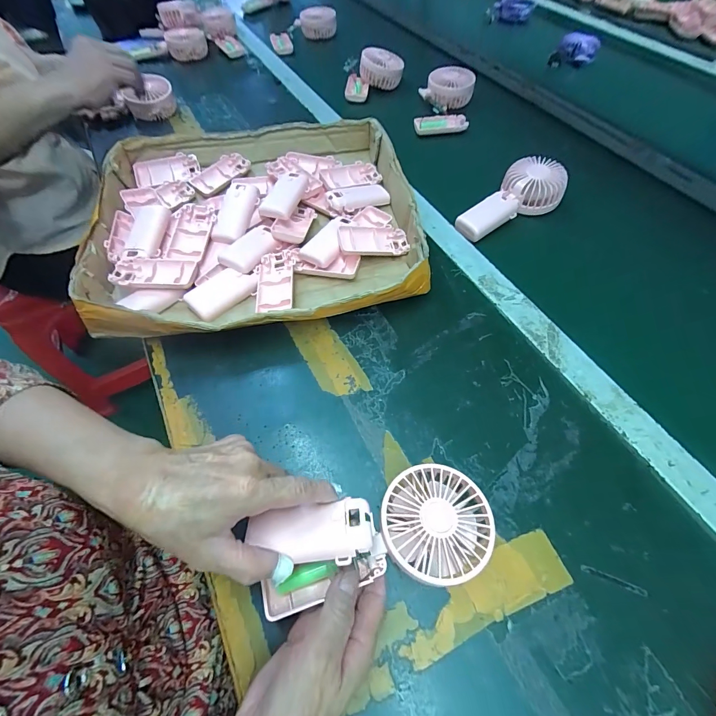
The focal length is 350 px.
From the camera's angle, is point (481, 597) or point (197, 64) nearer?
point (481, 597)

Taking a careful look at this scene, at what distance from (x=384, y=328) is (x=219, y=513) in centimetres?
27.2

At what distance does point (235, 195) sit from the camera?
1.609 ft

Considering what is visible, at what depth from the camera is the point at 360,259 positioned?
0.47 meters

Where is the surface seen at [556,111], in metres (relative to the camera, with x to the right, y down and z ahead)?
(0.388, -0.482, 0.691)

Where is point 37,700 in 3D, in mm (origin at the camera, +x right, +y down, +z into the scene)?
(-152, 163, 168)

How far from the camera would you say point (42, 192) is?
2.280 ft

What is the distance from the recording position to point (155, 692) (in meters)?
0.24

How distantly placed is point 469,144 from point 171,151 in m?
0.54

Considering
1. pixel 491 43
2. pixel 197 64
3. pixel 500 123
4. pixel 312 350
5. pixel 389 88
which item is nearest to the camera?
pixel 312 350

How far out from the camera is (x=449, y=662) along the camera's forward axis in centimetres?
26.6

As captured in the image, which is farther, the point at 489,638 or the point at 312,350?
the point at 312,350

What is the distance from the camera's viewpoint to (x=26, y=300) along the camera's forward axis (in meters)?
0.84

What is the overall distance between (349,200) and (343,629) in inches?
19.06

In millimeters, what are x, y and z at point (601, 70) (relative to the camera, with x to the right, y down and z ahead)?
(586, -691, 850)

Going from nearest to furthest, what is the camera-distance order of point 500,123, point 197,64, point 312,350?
1. point 312,350
2. point 500,123
3. point 197,64

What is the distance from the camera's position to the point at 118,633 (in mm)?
221

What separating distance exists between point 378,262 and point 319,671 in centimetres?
41.0

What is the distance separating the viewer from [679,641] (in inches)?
10.73

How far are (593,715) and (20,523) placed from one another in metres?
0.39

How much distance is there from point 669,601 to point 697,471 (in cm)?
12.2

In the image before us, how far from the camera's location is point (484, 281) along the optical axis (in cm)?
45.9

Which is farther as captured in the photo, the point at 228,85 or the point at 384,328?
the point at 228,85
